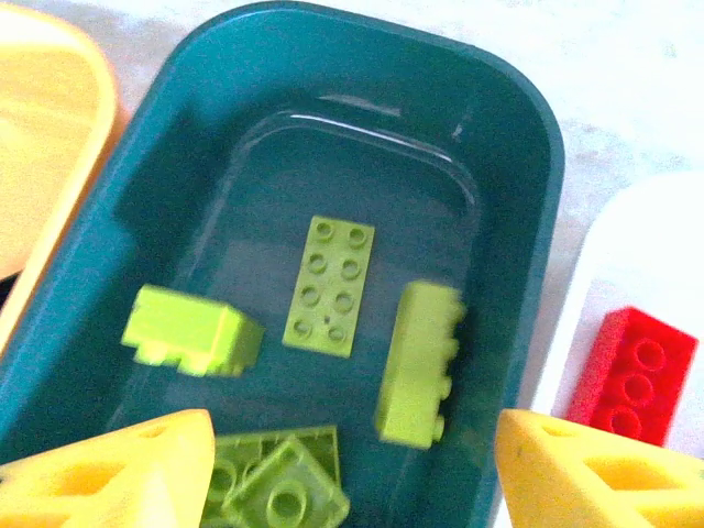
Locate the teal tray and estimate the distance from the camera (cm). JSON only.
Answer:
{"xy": [517, 144], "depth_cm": 18.1}

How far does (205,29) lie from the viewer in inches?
7.06

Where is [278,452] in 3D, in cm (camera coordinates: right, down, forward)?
(-2.6, 6.5, 15.1)

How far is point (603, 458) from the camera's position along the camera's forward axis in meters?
0.07

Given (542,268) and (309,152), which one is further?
(309,152)

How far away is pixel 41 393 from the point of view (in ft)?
0.51

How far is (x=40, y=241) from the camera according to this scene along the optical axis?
154mm

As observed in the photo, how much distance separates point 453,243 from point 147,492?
7.06 inches

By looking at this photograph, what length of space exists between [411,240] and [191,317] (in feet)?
0.38

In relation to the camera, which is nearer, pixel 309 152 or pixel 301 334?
pixel 301 334

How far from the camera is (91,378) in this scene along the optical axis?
177 mm

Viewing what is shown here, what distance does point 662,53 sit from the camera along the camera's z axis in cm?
25.4

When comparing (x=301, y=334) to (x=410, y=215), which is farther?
(x=410, y=215)

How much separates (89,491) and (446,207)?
190mm

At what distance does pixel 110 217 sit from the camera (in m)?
0.17

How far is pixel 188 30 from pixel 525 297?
0.25m

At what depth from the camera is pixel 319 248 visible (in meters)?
0.21

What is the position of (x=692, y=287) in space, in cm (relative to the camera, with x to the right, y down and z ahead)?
(16.6, 0.9, 20.8)
